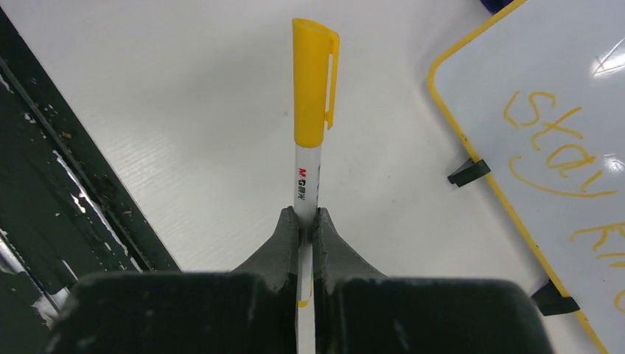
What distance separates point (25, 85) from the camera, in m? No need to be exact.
Maybe 0.24 metres.
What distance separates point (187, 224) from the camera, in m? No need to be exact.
Maybe 0.26 metres.
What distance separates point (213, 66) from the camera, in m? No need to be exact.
Maybe 0.27 metres.
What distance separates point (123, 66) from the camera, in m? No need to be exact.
Maybe 0.25 metres.
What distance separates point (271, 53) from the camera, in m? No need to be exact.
Maybe 0.28 metres.
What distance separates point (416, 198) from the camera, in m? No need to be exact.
Maybe 0.30 metres.
